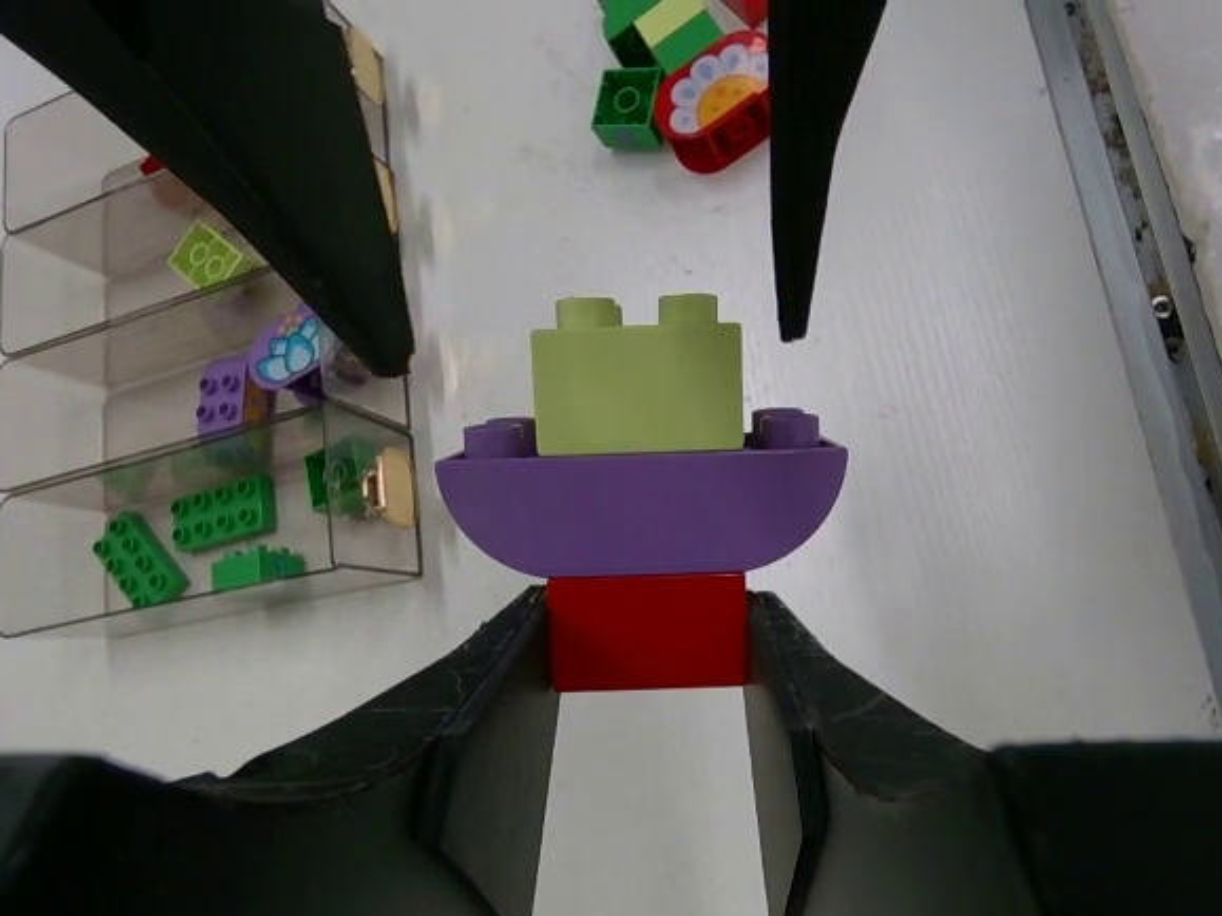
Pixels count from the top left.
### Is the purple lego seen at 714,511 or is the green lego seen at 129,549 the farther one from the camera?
The green lego.

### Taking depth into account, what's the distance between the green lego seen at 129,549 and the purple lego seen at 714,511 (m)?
About 0.470m, straight-line.

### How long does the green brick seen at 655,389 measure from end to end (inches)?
I make the green brick seen at 655,389 about 1.2in.

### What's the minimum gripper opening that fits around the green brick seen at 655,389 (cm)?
Something like 1.9cm.

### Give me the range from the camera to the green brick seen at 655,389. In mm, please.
It's roughly 126mm from the lens.

